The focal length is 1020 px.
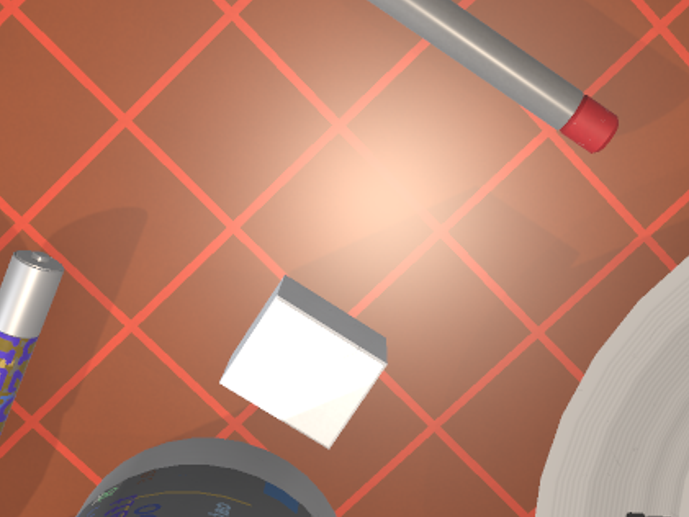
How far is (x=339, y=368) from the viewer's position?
0.665 feet

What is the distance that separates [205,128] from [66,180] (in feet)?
0.102

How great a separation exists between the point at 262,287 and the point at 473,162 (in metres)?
0.052

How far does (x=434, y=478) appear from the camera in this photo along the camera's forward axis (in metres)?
0.228

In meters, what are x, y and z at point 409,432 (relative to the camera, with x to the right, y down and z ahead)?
(0.015, 0.039, 0.226)

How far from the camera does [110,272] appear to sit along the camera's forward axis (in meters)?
0.220

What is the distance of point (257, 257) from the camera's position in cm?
21.9

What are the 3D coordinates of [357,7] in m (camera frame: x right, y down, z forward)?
(0.003, -0.051, 0.208)

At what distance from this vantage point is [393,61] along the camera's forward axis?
210 mm

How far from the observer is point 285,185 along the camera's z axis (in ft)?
0.707

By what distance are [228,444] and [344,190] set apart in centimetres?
6.1

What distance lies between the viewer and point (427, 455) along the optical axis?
0.227m

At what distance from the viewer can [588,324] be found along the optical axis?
8.66 inches

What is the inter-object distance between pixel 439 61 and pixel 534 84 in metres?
0.021
